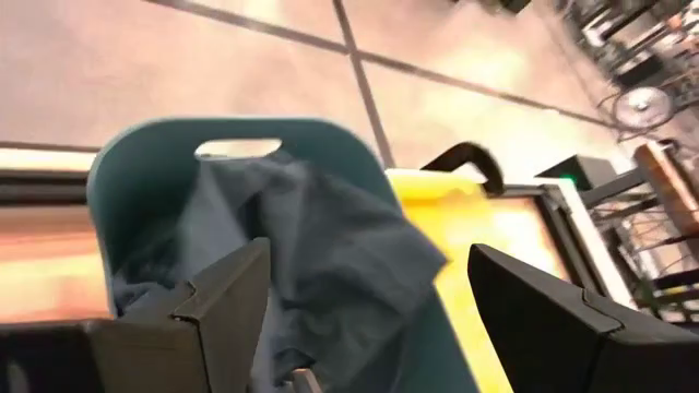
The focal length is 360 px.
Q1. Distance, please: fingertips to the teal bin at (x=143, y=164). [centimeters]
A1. 16.7 cm

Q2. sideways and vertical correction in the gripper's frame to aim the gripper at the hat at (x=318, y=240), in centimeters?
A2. Left: 3.3 cm, then down: 4.9 cm

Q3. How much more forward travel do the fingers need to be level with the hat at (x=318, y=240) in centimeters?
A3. 11.2 cm

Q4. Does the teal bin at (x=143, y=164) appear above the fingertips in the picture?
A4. Yes

